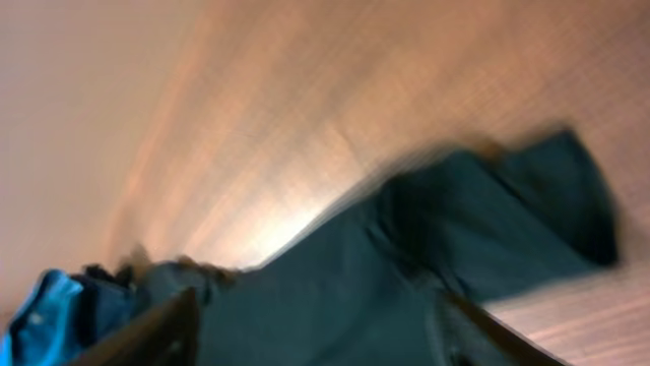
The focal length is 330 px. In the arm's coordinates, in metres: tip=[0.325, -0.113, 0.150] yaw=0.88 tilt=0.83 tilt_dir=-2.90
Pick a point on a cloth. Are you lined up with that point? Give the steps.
Cloth: at (477, 228)
Where the gripper would land if lowered straight down: (482, 241)
Offset right in the picture ≈ -0.003 m
Offset up in the picture ≈ 0.008 m
Picture right, in the arm's axes = (cos(yaw), sin(yaw)) = (cos(0.88), sin(0.88)) = (0.637, 0.771)
Picture up, in the arm's axes = (-sin(yaw), cos(yaw)) = (-0.771, 0.637)
Move = offset right × picture right + offset up × picture up = -0.003 × (0.637, 0.771) + 0.008 × (-0.771, 0.637) = (-0.008, 0.003) m
New position = tip + move = (0.325, -0.113) + (-0.008, 0.003) = (0.317, -0.110) m
Length of the move = √((-0.008)² + 0.003²) = 0.009 m
Lined up (within 0.02 m)? 0.009 < 0.02, so yes
